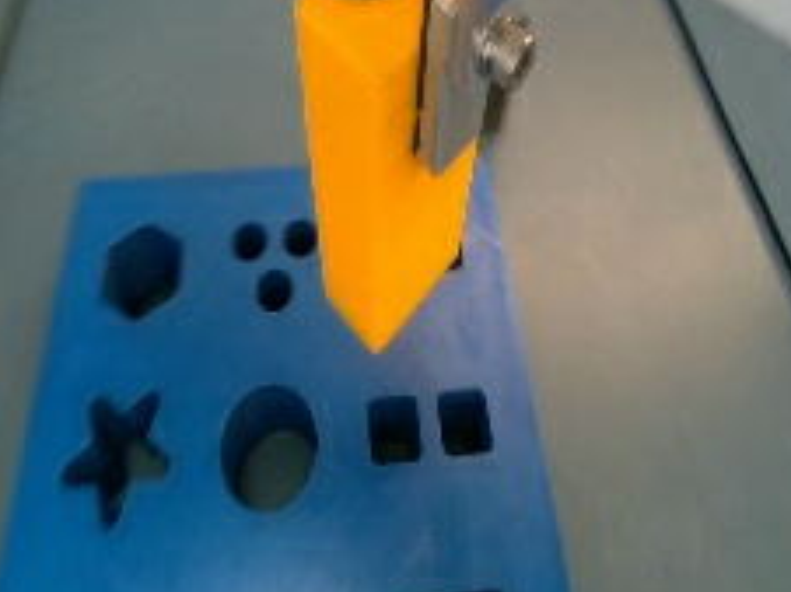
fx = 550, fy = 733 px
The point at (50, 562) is 50 millimeters above the table.
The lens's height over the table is 294 millimeters.
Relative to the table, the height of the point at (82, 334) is 50 millimeters.
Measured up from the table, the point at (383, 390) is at 49 millimeters.
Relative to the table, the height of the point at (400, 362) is 49 millimeters.
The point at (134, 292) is 17 millimeters above the table.
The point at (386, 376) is 49 millimeters above the table.
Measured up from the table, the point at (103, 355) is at 50 millimeters.
